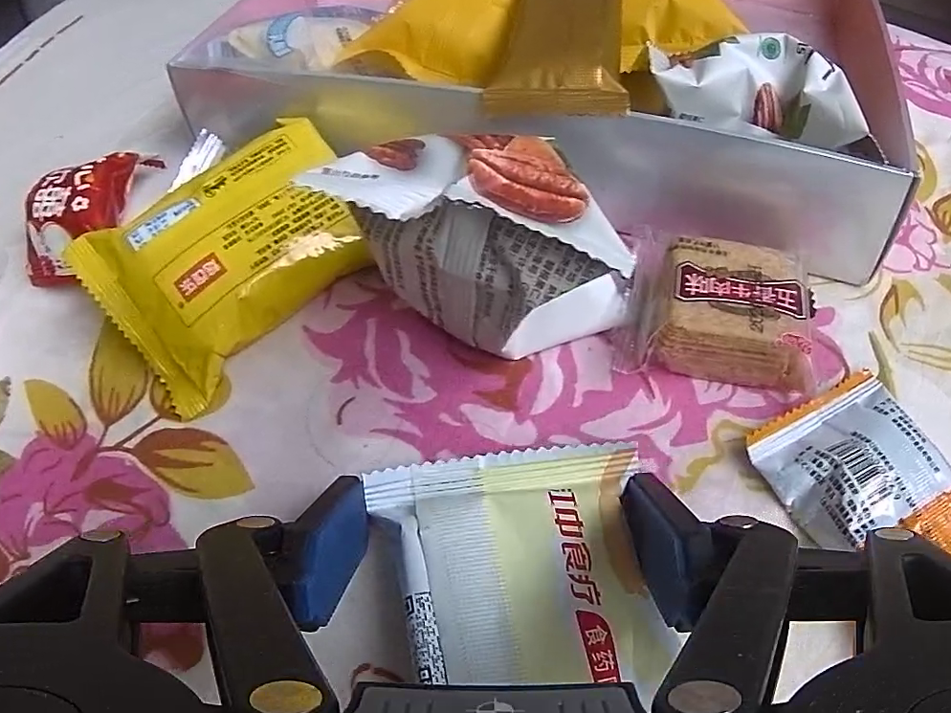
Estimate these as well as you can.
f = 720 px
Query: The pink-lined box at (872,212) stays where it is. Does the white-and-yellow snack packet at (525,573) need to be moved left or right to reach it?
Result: right
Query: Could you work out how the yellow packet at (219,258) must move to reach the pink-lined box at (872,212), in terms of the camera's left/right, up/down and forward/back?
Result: right 18.6 centimeters, up 1.4 centimeters, back 0.7 centimeters
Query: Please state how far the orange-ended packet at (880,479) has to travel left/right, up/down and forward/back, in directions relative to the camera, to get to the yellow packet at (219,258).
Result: left 17.1 centimeters, up 5.6 centimeters, forward 3.8 centimeters
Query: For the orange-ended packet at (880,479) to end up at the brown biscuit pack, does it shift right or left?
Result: left
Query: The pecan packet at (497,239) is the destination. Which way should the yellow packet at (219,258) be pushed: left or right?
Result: right
